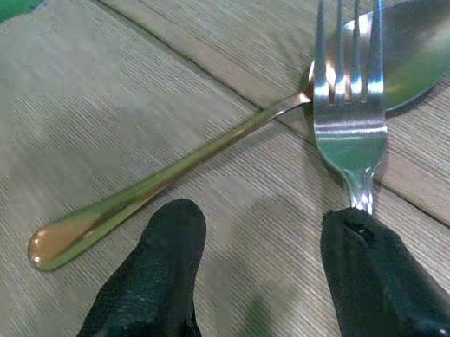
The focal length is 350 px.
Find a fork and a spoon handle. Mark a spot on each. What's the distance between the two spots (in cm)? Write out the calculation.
Fork: pixel (348, 105), depth ≈ 14.3 cm
Spoon handle: pixel (55, 243), depth ≈ 14.9 cm
Gap across the image ≈ 13.5 cm
Depth gap = 14.9 − 14.3 = 0.6 cm
Distance = √(gap across the image² + depth gap²) = √(13.5² + 0.6²) = 13.5 cm
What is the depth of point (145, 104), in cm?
17.2
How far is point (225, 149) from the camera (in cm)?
15.4
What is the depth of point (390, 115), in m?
0.14
